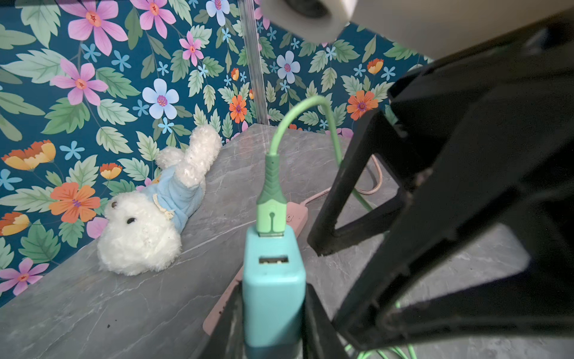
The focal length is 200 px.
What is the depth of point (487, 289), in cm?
6.1
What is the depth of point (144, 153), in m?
0.481
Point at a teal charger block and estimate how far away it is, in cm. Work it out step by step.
Pixel: (273, 268)
Edge pixels: (242, 286), (305, 286)
Size in pixels = 305 − 242 = 63 px
True size ≈ 2.3 cm
Depth = focal length × true size ÷ size in pixels = 200 × 2.3 ÷ 63 = 7.3 cm
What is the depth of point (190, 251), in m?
0.363
